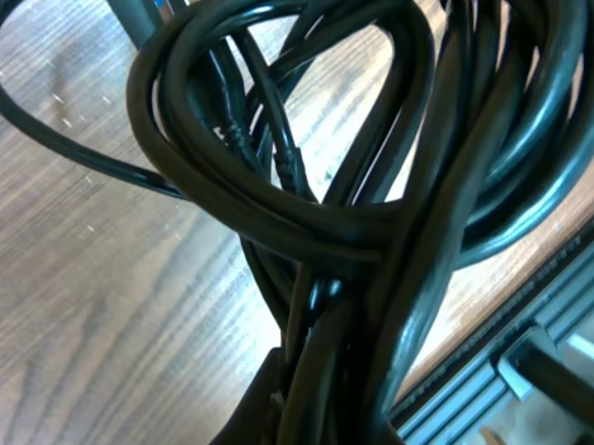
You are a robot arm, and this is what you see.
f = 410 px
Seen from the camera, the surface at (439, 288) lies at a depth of 64 millimeters.
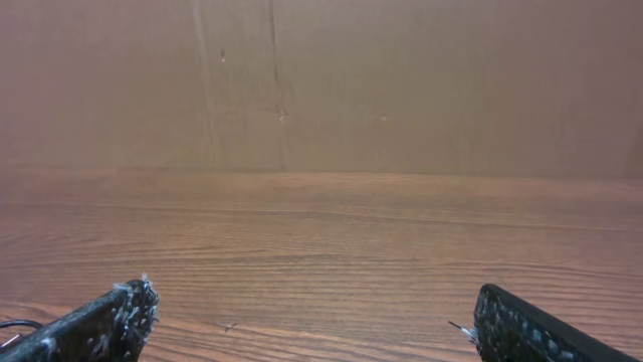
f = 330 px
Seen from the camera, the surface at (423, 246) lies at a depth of 412 millimeters.
